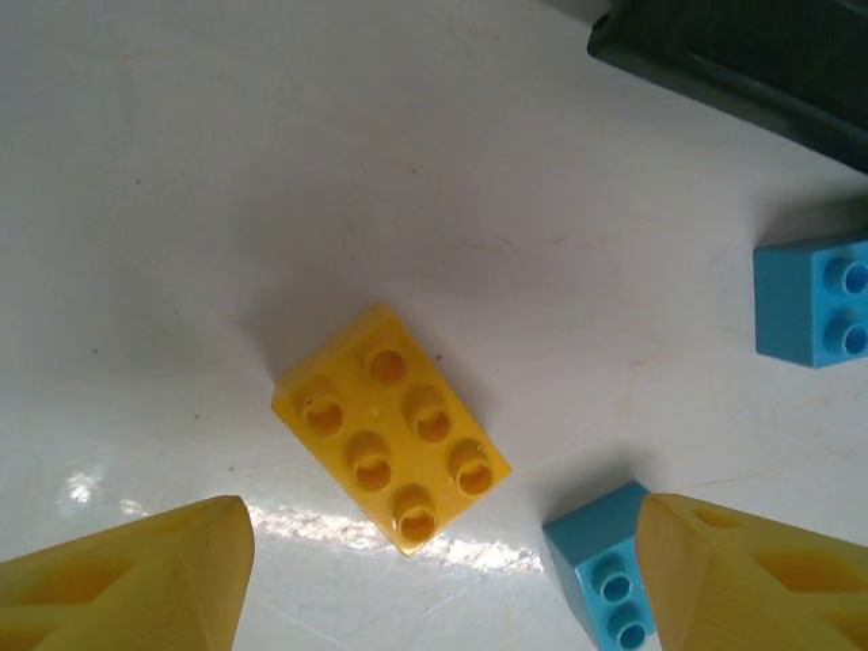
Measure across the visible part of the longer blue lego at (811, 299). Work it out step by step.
Actual span ~ 3.4 cm
Edges: (810, 240), (813, 366)
Span in the image = sqrt((813 - 810)**2 + (366 - 240)**2) = 126 px
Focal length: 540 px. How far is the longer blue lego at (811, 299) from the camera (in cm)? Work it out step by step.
Depth = focal length * actual span / span in the image = 540 * 3.4 / 126 = 14.6 cm
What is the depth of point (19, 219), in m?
0.109
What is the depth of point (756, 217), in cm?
15.0
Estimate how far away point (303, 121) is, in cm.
11.8
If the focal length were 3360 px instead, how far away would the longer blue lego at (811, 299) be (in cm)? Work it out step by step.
Depth = focal length * actual span / span in the image = 3360 * 3.4 / 126 = 90.7 cm
